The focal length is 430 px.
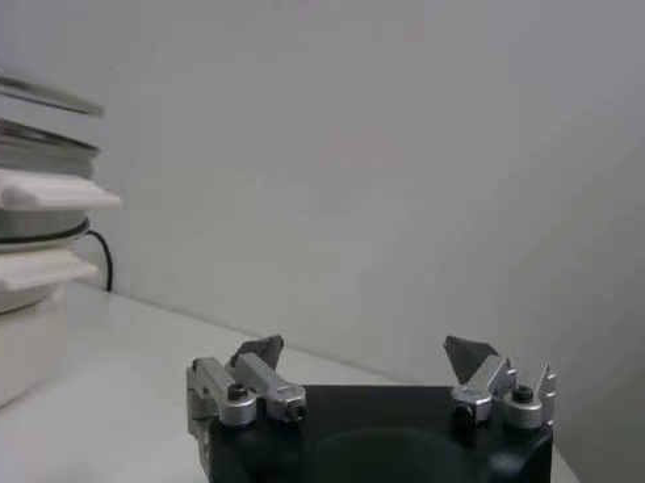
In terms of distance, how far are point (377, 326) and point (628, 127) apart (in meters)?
0.411

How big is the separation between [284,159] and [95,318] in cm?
32.6

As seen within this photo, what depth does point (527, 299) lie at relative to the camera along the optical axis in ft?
1.838

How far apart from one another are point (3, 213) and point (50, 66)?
1.548 ft

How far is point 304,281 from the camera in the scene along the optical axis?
0.617m

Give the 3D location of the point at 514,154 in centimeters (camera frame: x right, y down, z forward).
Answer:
(24.9, -11.3, 54.5)

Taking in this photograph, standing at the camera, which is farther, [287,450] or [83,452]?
[83,452]

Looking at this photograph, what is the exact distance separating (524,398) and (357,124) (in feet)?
1.593

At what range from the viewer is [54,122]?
0.665 m

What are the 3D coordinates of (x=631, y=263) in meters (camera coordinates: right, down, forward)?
(0.398, 0.028, 0.529)

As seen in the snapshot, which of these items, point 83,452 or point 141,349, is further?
point 141,349

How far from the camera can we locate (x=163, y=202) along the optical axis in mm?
646

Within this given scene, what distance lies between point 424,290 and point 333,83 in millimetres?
309

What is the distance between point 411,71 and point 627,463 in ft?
1.983

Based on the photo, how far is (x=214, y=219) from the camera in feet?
2.078

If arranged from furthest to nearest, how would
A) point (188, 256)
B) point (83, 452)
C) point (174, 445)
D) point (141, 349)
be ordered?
point (188, 256) > point (141, 349) > point (174, 445) > point (83, 452)

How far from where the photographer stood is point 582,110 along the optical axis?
0.524 m

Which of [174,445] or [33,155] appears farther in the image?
[174,445]

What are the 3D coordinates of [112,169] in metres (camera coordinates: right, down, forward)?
(-0.312, -0.107, 0.655)

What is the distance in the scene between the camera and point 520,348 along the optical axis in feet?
1.866

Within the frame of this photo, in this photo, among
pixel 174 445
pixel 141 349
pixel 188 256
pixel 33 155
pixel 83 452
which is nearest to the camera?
pixel 33 155

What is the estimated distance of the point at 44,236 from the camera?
33.3 centimetres

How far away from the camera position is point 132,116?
642mm
